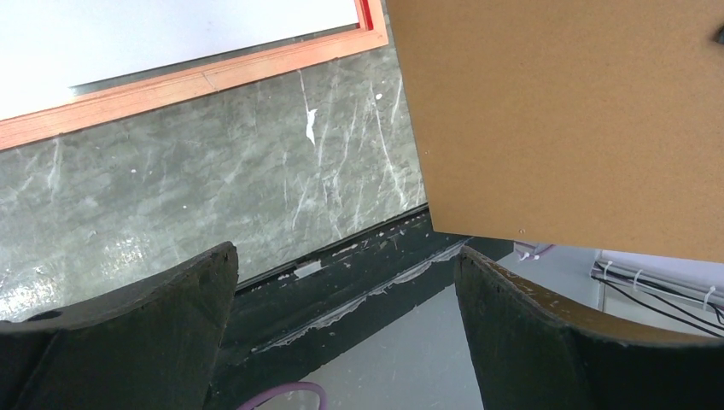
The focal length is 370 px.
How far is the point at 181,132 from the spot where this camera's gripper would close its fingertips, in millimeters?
200

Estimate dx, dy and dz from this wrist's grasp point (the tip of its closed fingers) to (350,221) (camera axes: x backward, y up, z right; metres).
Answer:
(-0.241, 0.003, -0.005)

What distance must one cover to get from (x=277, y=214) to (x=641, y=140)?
307 millimetres

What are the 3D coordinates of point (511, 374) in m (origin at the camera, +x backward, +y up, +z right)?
(-0.092, -0.042, 0.038)

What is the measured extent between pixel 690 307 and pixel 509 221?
0.56 m

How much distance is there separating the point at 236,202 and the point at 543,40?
28.6 centimetres

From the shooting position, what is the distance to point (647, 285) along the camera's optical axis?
719mm

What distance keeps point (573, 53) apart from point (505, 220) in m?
0.17

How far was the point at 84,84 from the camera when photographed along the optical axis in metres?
0.24

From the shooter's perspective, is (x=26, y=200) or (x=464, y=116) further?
(x=464, y=116)

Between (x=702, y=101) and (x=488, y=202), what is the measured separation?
18.7 cm

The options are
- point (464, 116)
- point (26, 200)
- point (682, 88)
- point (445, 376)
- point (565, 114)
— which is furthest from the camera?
point (445, 376)

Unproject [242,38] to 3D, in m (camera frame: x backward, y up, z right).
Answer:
(-0.290, 0.134, -0.094)

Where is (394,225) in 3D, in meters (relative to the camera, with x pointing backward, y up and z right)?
(-0.428, -0.020, 0.038)

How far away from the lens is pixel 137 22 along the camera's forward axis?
250mm

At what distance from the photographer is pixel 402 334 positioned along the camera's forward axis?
1.521ft

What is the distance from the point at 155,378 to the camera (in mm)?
89

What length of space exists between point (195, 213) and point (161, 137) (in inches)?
2.50

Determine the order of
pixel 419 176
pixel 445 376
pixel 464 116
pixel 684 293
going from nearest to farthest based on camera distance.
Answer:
pixel 464 116 → pixel 419 176 → pixel 445 376 → pixel 684 293

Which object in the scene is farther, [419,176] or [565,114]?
[419,176]

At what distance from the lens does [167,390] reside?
9.4cm

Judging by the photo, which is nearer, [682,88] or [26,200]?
[26,200]

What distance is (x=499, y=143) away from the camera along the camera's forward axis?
35.7 centimetres

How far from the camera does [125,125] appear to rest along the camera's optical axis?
0.26 meters

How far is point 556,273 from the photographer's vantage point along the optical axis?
68.6 cm

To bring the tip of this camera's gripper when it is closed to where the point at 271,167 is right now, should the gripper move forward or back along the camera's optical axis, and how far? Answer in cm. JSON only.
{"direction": "forward", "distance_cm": 17.9}

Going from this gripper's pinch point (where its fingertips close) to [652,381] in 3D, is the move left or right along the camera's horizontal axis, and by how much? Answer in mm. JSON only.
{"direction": "right", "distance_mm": 47}
